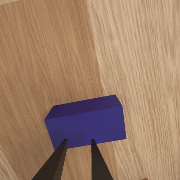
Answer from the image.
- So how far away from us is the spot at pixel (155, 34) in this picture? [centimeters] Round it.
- It's 18cm away.
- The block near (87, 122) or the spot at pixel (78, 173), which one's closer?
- The block near (87, 122) is nearer.
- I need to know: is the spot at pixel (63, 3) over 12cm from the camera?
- Yes
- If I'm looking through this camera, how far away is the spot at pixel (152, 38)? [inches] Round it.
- It's roughly 7in from the lens.
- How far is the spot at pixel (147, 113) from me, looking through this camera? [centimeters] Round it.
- The camera is 22cm from the spot at pixel (147, 113).
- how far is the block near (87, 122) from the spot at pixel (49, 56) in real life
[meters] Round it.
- Around 0.11m.
